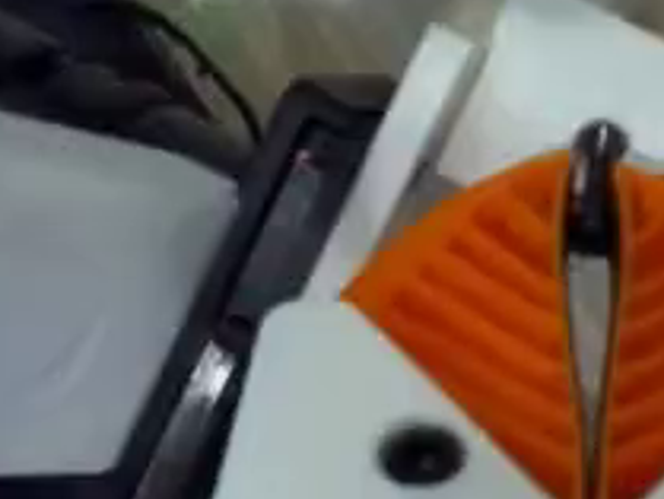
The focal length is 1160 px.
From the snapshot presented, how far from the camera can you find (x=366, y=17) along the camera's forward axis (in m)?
0.40

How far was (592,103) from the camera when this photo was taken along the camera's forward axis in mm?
203

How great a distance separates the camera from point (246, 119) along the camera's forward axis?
0.42m

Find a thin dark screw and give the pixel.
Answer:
(595,163)

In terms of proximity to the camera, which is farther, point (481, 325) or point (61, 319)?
point (61, 319)

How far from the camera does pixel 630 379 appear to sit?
0.417 feet

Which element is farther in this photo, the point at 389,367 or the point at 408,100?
the point at 408,100

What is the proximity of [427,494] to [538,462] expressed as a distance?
13 millimetres

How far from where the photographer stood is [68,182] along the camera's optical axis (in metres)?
0.19

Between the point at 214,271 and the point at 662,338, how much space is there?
99 millimetres

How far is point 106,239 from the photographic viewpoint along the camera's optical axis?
0.20m

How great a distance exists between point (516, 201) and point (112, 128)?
9.9 cm

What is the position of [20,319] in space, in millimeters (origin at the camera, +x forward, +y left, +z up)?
(193, 47, -10)

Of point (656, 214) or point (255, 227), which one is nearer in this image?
point (656, 214)

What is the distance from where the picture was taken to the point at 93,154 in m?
0.20

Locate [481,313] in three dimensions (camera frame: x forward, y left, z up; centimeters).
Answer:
(14.0, -1.8, -0.8)

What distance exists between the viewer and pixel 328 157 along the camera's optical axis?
20.9 centimetres

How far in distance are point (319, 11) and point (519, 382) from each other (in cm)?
29.7
